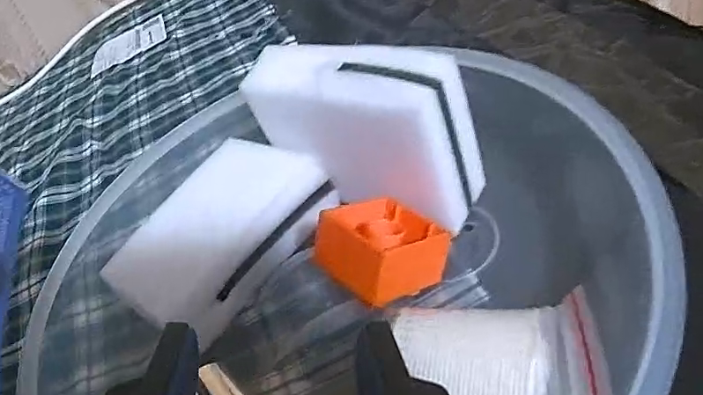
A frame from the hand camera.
[request] Which has less clearance from the photo's top edge, the orange block at column 383, row 246 or the white roll?
[a] the orange block [b] the white roll
[reply] [a] the orange block
[request] If paper is unrolled rightward across the image from beyond both, which of the orange block at column 383, row 246 or the white roll vanishes under it first?
[a] the white roll [b] the orange block
[reply] [b] the orange block
[request] From the camera's perspective, is 'to the right of the orange block at column 383, row 246' a wrong description of where the white roll is?
[a] no [b] yes
[reply] [a] no
